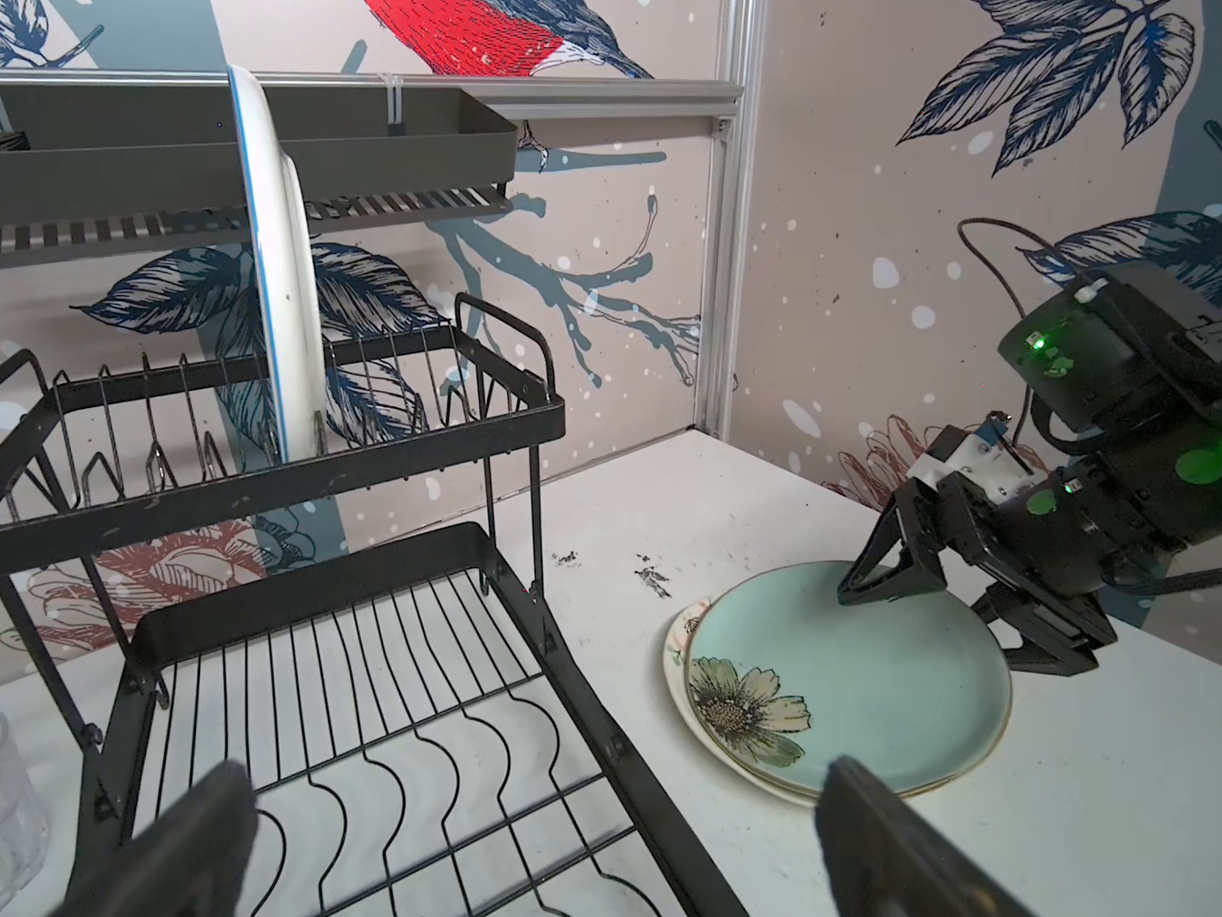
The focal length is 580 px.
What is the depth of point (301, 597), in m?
0.50
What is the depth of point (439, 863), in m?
0.33
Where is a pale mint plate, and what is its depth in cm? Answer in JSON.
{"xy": [816, 682], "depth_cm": 43.1}
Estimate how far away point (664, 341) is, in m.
0.83
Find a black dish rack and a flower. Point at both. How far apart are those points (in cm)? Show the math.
Black dish rack: at (474, 838), depth ≈ 34.4 cm
Flower: at (741, 710), depth ≈ 40.9 cm
Gap across the image ≈ 18.9 cm
Depth gap = 40.9 - 34.4 = 6.5 cm
Total distance = sqrt(gap across the image^2 + depth gap^2) = sqrt(18.9^2 + 6.5^2) = 20.0 cm
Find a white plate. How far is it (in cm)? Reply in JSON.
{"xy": [286, 271], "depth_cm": 22.7}
